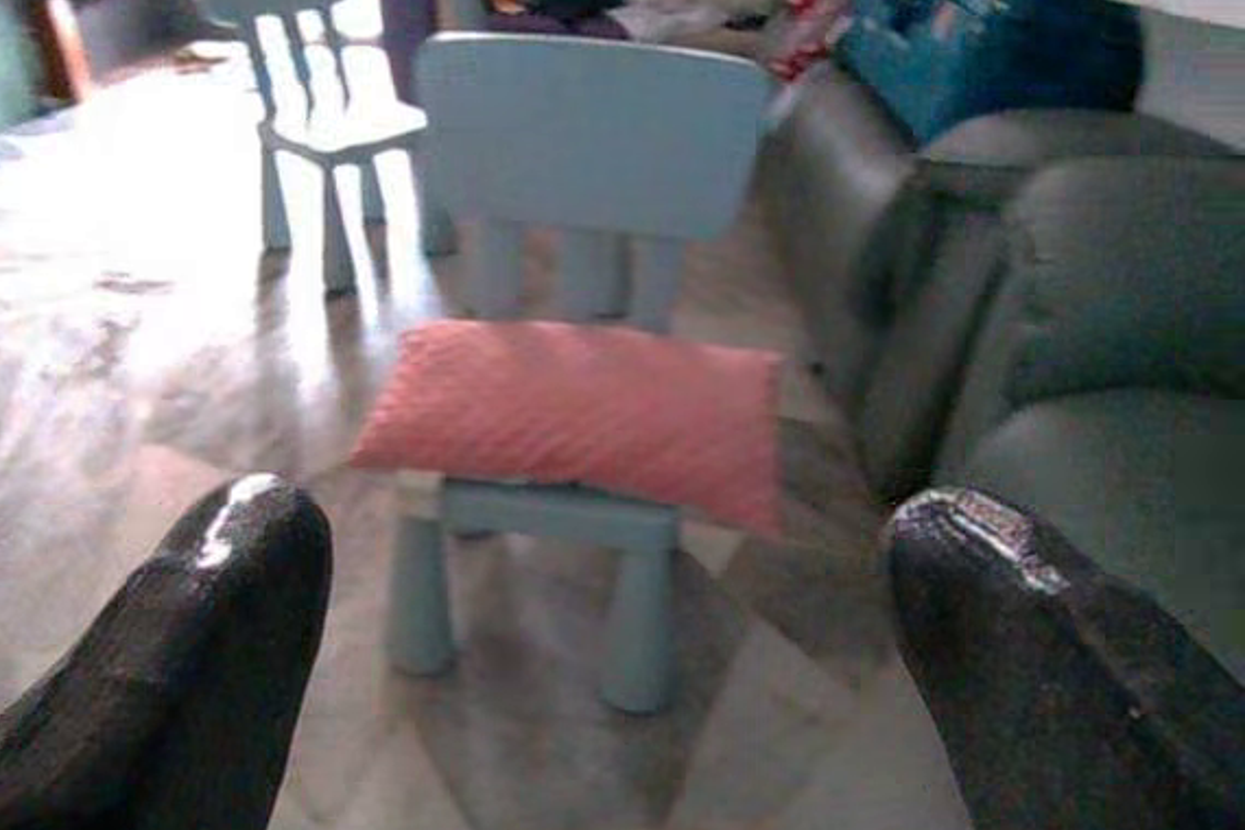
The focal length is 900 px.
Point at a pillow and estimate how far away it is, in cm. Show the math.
Position in the image: (617, 409)
Endpoints: (391, 380), (777, 444)
Size in the image = √((777 - 391)² + (444 - 380)²) = 391 px
Actual size ≈ 38.3 cm
Depth = focal length · actual size / size in the image = 900 · 38.3 / 391 = 88.2 cm
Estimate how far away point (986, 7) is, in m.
1.015
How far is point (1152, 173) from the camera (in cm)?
81.7
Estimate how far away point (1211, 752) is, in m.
0.062
